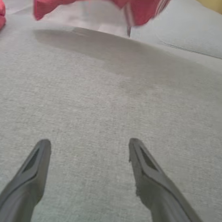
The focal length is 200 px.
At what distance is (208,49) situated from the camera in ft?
2.101

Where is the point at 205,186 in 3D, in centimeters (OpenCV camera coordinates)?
(7.8, 6.2, 16.6)

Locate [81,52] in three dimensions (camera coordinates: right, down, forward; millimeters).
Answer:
(-45, -88, 302)

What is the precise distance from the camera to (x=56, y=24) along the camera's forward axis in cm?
39.8

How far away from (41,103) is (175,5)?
1136 millimetres

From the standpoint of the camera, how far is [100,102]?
0.214 meters

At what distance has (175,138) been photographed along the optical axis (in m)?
0.197

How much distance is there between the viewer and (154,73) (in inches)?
11.38

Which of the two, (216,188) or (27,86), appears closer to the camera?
(216,188)

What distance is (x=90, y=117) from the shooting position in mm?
194

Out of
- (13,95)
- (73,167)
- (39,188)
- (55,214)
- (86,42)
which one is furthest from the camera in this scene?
(86,42)

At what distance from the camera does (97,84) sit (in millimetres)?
238

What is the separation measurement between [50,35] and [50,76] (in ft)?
0.449

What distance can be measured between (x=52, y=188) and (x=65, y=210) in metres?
0.018

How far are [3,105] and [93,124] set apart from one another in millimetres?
89

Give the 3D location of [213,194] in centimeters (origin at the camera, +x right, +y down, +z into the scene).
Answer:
(8.2, 6.8, 16.2)

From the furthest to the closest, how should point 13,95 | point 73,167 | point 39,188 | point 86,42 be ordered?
point 86,42, point 13,95, point 73,167, point 39,188

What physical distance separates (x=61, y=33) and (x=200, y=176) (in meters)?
0.312

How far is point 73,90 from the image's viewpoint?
0.220 m

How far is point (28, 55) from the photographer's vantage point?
10.32 inches

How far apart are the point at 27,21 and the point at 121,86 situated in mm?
269

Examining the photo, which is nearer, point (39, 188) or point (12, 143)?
point (39, 188)

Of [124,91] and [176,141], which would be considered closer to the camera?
[176,141]
